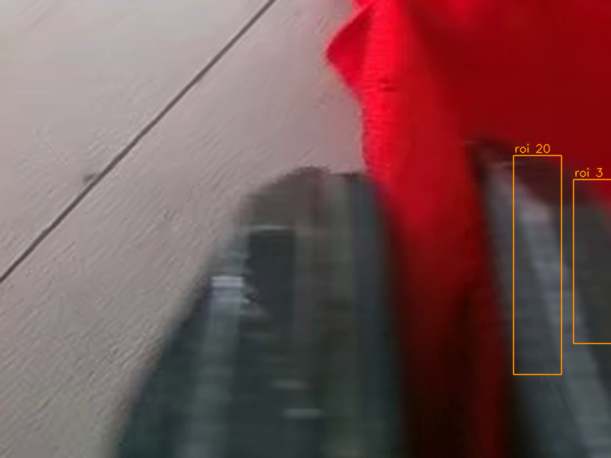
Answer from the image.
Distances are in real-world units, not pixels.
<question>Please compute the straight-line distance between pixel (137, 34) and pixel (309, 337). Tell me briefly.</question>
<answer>~2.4 inches</answer>
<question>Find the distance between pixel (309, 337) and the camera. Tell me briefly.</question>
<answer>Looks like 2.5 inches.</answer>
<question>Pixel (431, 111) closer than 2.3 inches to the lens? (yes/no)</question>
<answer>No</answer>
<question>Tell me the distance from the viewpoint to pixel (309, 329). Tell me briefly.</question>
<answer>2.5 inches or so.</answer>
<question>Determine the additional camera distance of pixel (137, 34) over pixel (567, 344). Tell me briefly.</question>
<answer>Just about 1.9 inches.</answer>
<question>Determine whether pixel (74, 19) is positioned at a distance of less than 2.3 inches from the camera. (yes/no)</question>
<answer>No</answer>
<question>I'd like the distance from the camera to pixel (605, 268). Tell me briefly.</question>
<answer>The camera is 2.7 inches from pixel (605, 268).</answer>
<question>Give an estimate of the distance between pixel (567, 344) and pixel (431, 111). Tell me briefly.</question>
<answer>That's roughly 1.3 inches.</answer>
